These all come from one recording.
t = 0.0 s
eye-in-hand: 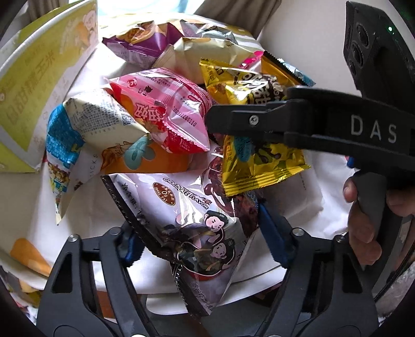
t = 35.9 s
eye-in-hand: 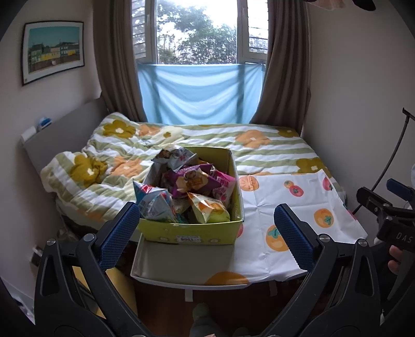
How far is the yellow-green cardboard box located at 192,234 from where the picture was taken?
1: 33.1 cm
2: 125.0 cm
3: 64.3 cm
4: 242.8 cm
1: 33.1 cm
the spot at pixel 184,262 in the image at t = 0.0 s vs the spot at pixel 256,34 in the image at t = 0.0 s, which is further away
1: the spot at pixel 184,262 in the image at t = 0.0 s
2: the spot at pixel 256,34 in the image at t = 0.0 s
2: the spot at pixel 256,34 in the image at t = 0.0 s
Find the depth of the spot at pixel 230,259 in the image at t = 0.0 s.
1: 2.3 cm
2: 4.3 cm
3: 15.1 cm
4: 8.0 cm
4: 8.0 cm
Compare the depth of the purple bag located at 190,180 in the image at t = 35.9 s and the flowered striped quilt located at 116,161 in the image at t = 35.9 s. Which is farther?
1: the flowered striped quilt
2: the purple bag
1: the flowered striped quilt
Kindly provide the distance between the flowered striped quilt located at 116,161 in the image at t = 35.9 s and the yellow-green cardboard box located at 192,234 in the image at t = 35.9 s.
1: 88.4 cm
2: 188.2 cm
1: 88.4 cm
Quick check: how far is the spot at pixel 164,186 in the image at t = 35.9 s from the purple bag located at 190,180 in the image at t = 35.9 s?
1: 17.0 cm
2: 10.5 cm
2: 10.5 cm
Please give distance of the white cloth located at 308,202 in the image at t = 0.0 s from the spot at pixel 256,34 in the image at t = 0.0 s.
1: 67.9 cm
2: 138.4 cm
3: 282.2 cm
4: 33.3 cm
2: 138.4 cm
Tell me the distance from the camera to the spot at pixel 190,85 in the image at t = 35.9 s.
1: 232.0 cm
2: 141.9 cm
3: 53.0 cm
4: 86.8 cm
2: 141.9 cm
